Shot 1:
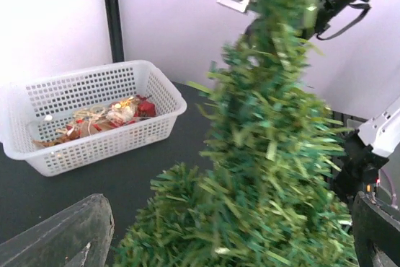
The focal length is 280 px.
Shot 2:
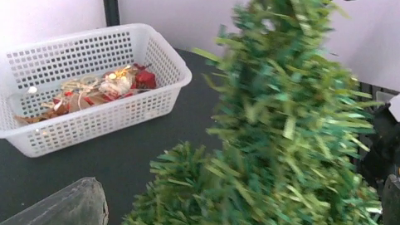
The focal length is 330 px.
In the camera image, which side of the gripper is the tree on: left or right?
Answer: right
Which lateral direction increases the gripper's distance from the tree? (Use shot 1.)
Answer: left
